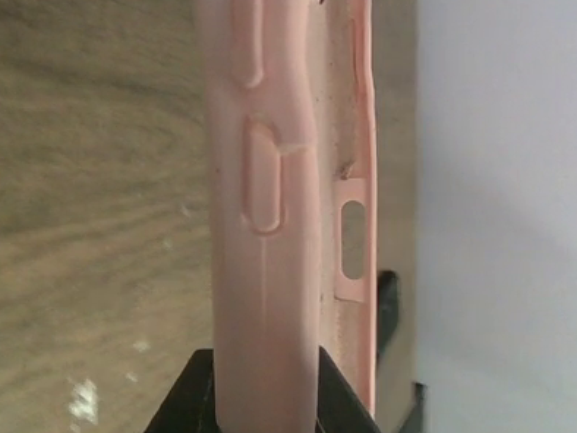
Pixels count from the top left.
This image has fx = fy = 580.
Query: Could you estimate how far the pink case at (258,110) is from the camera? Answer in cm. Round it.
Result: 5 cm
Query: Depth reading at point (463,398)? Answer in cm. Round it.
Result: 87 cm
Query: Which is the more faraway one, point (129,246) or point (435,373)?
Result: point (435,373)
